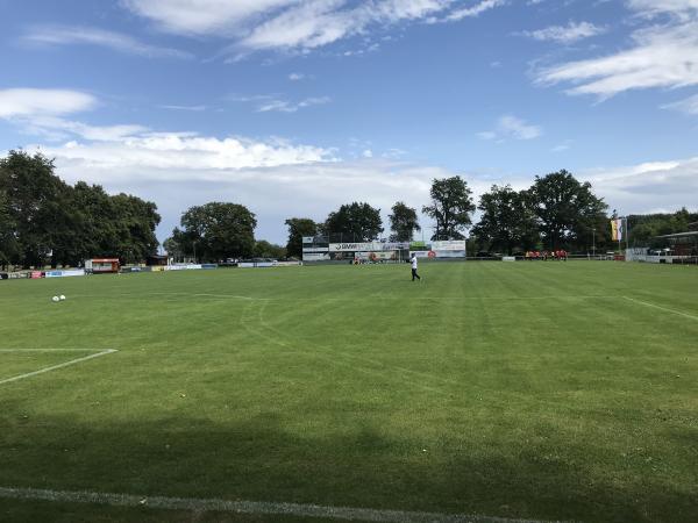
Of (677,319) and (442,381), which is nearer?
(442,381)

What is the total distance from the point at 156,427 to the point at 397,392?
3.29m

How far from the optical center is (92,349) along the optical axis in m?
12.1

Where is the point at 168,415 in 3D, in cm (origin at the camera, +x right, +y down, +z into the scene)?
(-231, 197, 690)

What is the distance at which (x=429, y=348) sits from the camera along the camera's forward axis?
1119 centimetres

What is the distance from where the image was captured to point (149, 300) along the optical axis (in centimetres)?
2458

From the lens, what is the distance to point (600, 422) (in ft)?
20.4

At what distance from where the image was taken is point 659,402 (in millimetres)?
6938

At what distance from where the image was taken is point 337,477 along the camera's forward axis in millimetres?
4863

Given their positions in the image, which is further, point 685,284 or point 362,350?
point 685,284

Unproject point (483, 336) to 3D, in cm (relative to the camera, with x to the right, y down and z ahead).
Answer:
(311, 174, 1249)

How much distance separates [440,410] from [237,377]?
3733 millimetres

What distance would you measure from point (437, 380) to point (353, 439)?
292 cm

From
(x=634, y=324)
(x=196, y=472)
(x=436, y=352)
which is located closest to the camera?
(x=196, y=472)

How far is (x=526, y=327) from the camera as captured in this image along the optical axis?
1375 cm

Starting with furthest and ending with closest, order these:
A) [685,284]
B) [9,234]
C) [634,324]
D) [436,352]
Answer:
[9,234] > [685,284] > [634,324] > [436,352]

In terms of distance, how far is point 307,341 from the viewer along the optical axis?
40.9ft

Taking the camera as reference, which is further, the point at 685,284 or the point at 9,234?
the point at 9,234

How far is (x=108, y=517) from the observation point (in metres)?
4.23

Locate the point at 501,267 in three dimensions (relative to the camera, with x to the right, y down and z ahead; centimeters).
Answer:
(1630, 68, 5753)

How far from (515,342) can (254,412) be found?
6.74 m

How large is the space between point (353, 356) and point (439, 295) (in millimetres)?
13375

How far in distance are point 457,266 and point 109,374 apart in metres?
57.8
